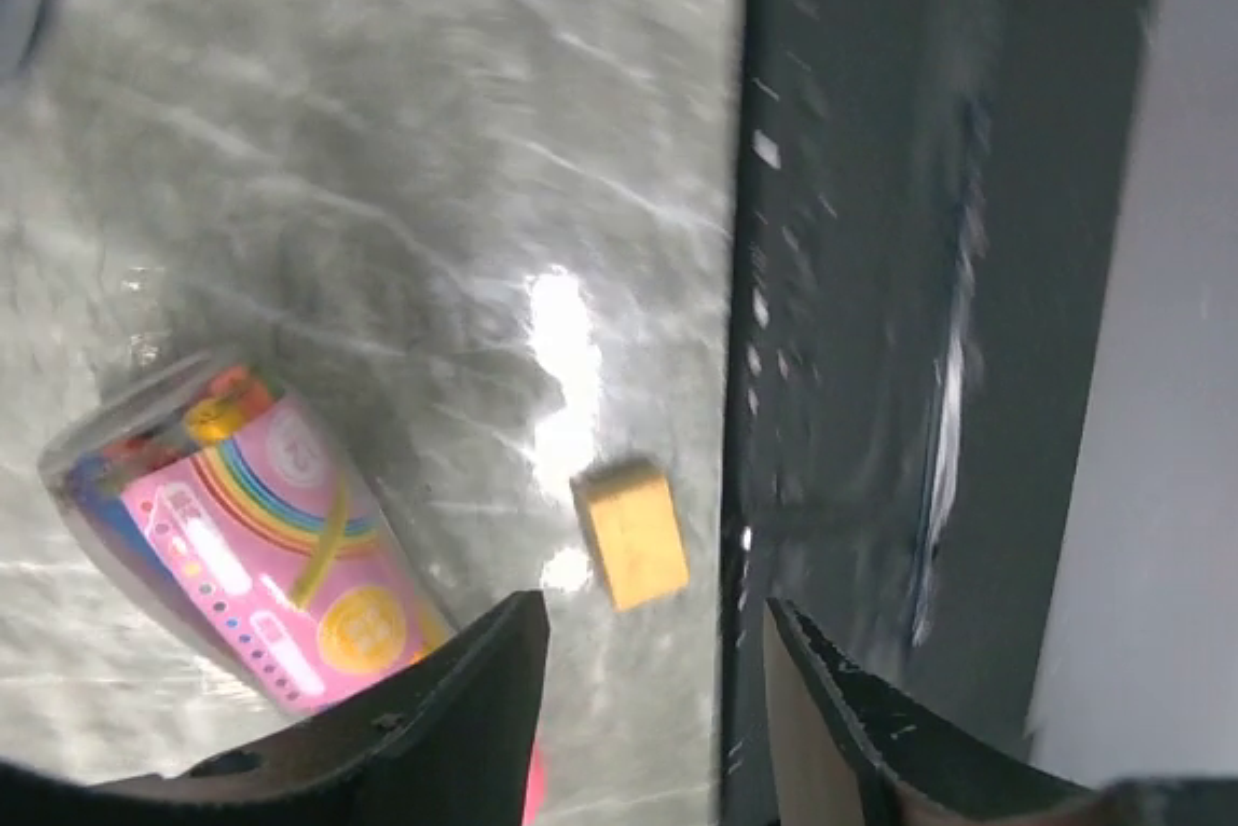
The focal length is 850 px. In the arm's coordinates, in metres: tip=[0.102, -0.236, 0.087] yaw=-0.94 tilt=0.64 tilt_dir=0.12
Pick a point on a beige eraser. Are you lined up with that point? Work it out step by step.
Beige eraser: at (630, 510)
Spot straight below the gripper: (562, 487)
Error right in the image ≈ 0.016 m
Error up in the image ≈ -0.004 m
Image right, in the arm's axes = (cos(yaw), sin(yaw)) = (cos(-0.94), sin(-0.94)) = (0.590, -0.808)
Image up, in the arm's axes = (-sin(yaw), cos(yaw)) = (0.808, 0.590)
Move = error right × image right + error up × image up = 0.016 × (0.590, -0.808) + (-0.004) × (0.808, 0.590) = (0.006, -0.015) m
New position = tip + move = (0.102, -0.236) + (0.006, -0.015) = (0.108, -0.251) m
Length of the move = √(0.006² + (-0.015)²) = 0.016 m
Lined up (within 0.02 m)? 0.016 < 0.02, so yes
